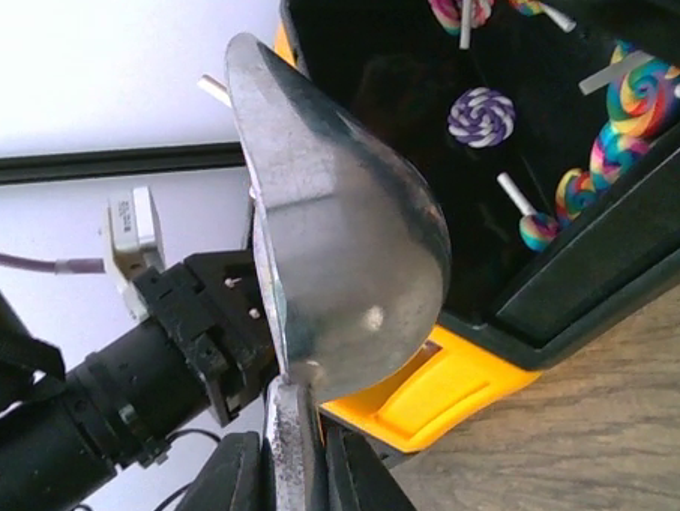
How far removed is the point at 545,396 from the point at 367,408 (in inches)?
3.28

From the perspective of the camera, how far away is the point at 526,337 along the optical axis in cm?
18.8

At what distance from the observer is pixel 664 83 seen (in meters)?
0.155

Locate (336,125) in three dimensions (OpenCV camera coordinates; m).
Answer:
(-0.001, -0.025, 0.111)

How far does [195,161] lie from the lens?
0.833m

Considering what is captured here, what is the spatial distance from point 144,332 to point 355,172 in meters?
0.205

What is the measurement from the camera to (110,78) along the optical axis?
2.094ft

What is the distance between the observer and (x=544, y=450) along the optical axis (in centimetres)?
24.8

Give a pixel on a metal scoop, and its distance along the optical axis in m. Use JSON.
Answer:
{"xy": [332, 241], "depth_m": 0.099}

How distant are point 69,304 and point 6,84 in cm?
28.7

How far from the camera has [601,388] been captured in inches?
8.42

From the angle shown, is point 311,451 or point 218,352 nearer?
point 311,451

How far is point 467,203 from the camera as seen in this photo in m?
0.214

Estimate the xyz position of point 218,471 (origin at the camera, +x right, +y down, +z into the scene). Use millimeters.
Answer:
(-16, 28, 74)

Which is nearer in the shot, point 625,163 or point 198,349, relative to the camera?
point 625,163

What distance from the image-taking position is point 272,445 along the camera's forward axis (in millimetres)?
84

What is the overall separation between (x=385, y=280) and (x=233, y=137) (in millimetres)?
768

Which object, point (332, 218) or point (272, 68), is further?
point (272, 68)
